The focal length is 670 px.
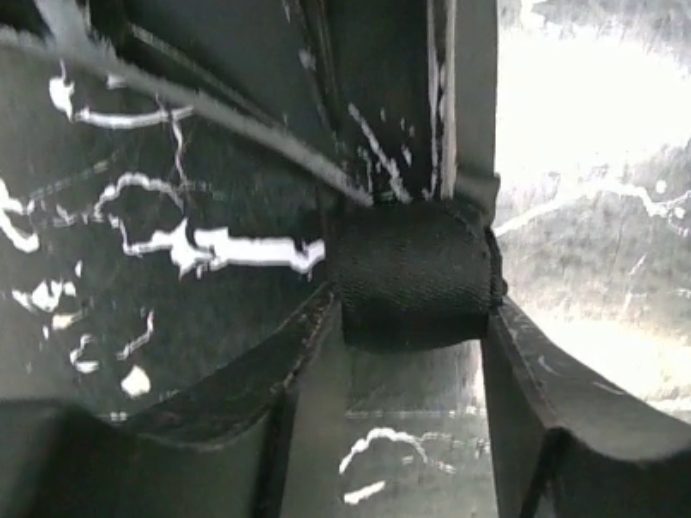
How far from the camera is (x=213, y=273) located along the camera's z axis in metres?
0.170

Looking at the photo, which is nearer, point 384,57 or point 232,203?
point 384,57

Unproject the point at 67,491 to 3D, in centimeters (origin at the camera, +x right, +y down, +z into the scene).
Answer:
(-1.5, 1.3, 4.0)

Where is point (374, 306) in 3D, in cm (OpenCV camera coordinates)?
(0.6, 1.0, 13.8)

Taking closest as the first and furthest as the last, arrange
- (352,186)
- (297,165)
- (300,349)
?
(300,349), (352,186), (297,165)

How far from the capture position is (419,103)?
125 mm

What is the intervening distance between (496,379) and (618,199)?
6.9cm

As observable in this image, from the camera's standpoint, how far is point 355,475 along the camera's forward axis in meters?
0.180

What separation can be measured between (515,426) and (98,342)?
0.369ft

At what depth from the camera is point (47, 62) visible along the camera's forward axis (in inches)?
6.35

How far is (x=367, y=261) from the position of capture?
0.452 ft

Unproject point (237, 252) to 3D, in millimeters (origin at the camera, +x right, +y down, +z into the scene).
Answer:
(-26, -2, 169)

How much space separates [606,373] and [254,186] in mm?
104

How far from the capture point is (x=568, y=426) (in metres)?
0.074

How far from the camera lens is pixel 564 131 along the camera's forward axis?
0.535ft

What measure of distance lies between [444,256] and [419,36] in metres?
0.045

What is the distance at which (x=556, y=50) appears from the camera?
15.9 centimetres

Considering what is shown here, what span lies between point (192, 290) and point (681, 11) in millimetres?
142

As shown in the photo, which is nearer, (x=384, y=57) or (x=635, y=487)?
(x=635, y=487)

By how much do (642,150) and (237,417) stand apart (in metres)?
0.130

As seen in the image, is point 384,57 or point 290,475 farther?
point 384,57

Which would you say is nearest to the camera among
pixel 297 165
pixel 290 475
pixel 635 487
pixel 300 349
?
pixel 635 487

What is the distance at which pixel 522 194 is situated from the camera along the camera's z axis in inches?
6.54
